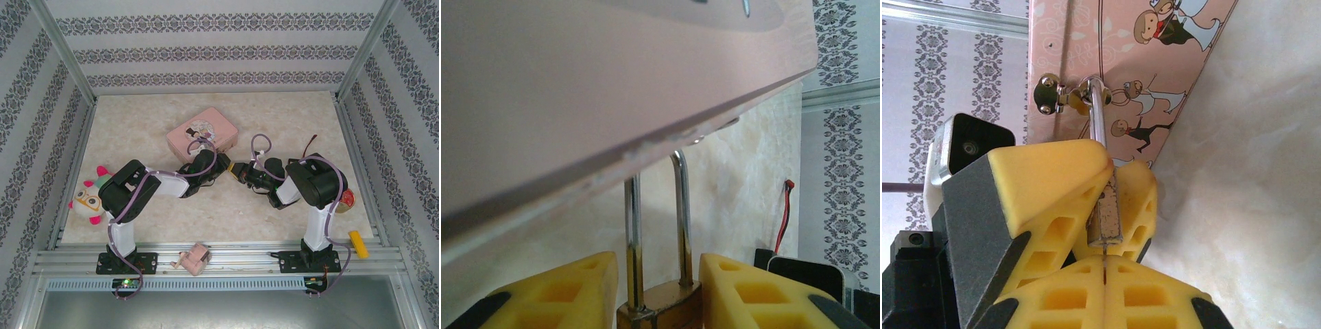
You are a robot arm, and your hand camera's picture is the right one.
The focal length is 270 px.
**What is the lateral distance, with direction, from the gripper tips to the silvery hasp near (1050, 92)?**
Left 0.026 m

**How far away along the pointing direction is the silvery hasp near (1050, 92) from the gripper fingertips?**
0.067 m

